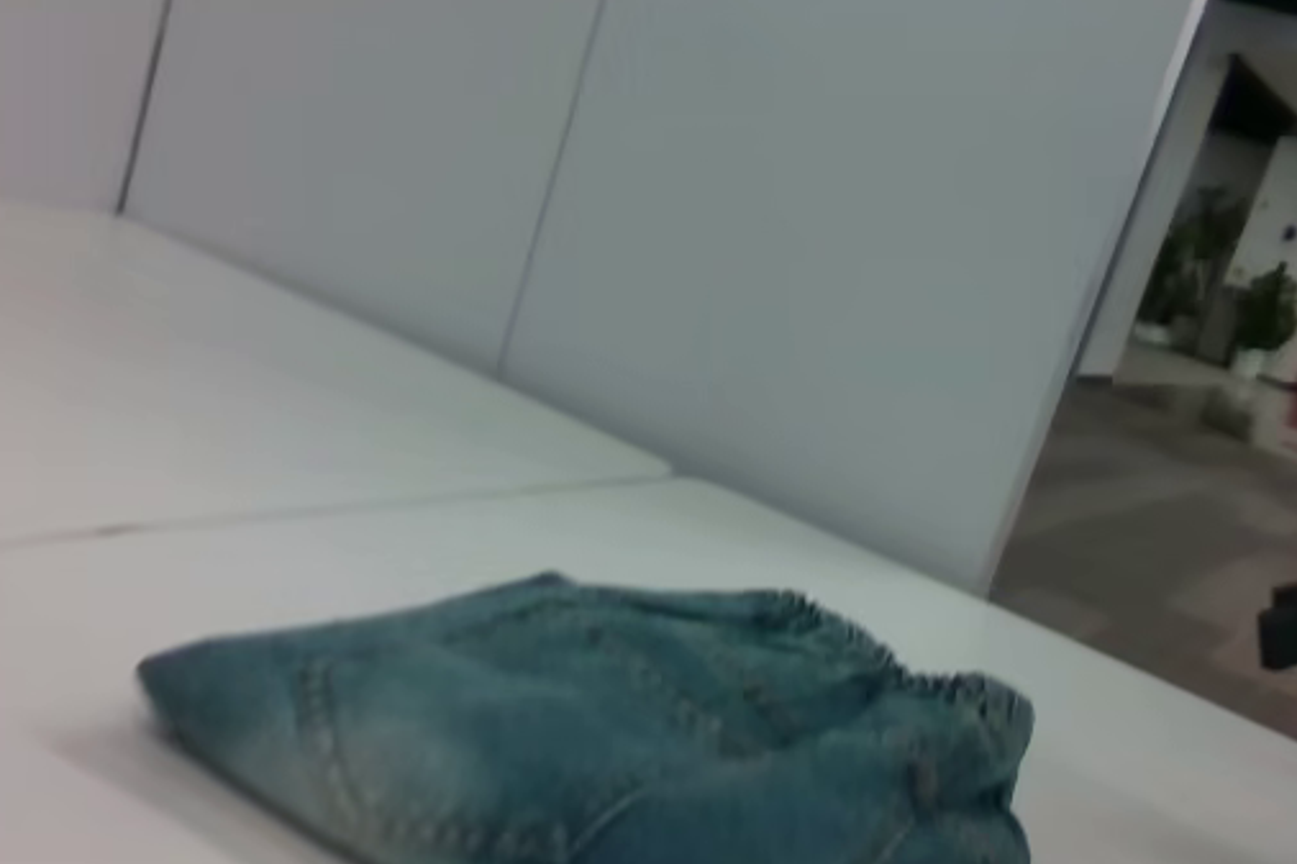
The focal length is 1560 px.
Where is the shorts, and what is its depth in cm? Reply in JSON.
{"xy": [613, 780], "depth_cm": 43.7}
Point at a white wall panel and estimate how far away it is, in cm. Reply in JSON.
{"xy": [867, 103], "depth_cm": 101.5}
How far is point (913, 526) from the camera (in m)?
1.002
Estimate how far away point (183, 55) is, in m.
1.308
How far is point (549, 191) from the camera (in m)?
1.136
